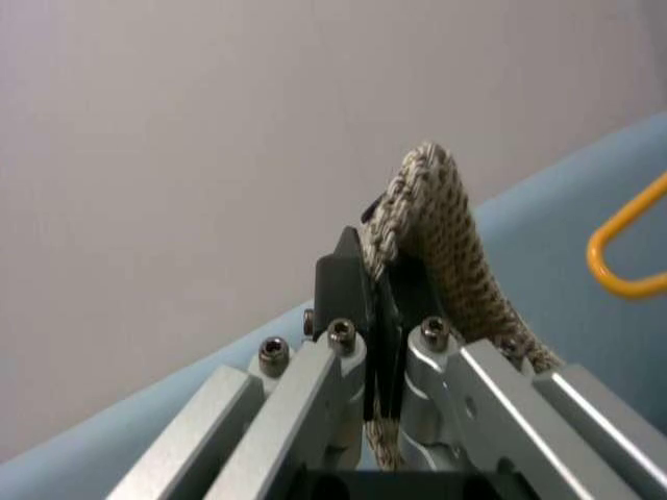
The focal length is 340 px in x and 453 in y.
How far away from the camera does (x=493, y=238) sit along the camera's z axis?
0.580 m

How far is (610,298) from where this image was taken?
22.79 inches

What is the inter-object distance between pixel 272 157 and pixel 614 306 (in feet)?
2.157

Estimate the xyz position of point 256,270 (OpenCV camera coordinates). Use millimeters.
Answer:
(-147, 27, 681)

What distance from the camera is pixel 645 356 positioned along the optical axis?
1.894 ft

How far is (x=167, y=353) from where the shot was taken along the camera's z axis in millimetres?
661

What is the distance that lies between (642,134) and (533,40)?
26.1cm

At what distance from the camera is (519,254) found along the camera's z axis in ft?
1.895

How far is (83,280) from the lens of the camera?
2.132 ft

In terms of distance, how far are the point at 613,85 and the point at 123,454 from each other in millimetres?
1132

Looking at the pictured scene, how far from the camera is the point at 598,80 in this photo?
761 mm

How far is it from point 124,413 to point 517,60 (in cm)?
94.1

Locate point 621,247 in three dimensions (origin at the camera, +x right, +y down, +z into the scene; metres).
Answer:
(0.514, -0.007, 0.587)

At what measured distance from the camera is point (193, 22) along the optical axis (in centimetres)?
67.9

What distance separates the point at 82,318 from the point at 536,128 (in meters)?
0.988

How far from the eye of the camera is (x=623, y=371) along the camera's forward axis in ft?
1.879

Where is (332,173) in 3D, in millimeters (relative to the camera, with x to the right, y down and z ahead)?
(7, -123, 700)

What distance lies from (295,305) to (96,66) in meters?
0.529
